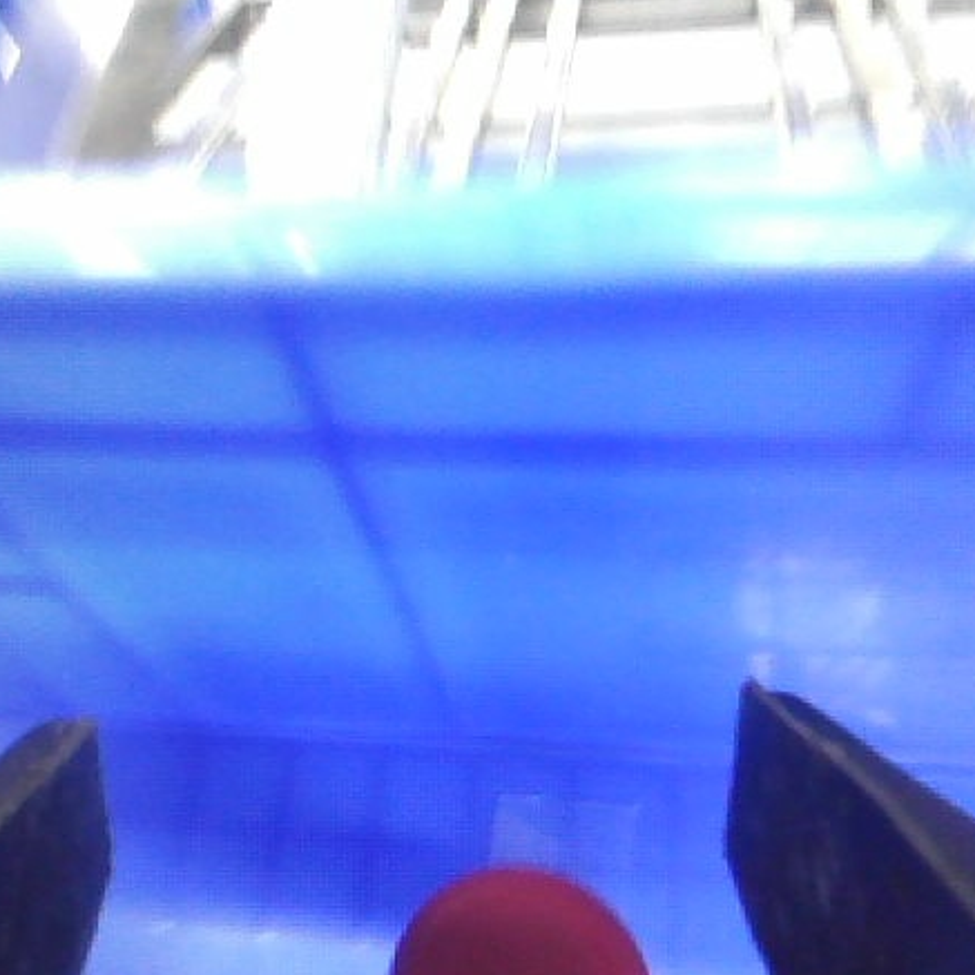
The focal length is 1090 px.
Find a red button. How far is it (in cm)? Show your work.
Location: (514, 960)
Endpoints: (396, 958), (641, 958)
Size in pixels = 641 − 396 = 245 px
Actual size ≈ 3.6 cm
Depth = focal length × actual size ÷ size in pixels = 1090 × 3.6 ÷ 245 = 16.0 cm
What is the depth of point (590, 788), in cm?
24.3
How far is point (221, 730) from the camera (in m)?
0.260
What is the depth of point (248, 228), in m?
0.127
